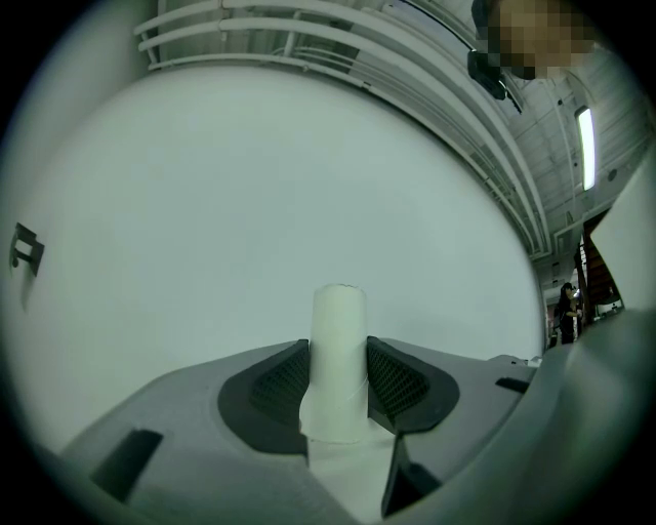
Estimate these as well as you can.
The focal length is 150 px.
### What's the distance to the white tube at (338, 359) from the camera position?
around 9.9 cm

### What's the distance to point (219, 320) from the camera position?
around 18.3 cm

### What's the distance to point (211, 327) from the camera position?
around 17.6 cm

### What's the distance to point (422, 220) from the camera position?
around 41.5 cm

### What's the distance to point (298, 180) from the camera position?
around 30.4 cm

### What's the distance to point (245, 333) from the camera position?
around 19.0 cm

### What distance is point (379, 206) from the camera at?
around 36.4 cm

### Depth of point (227, 319) from the viewer?
around 18.7 cm

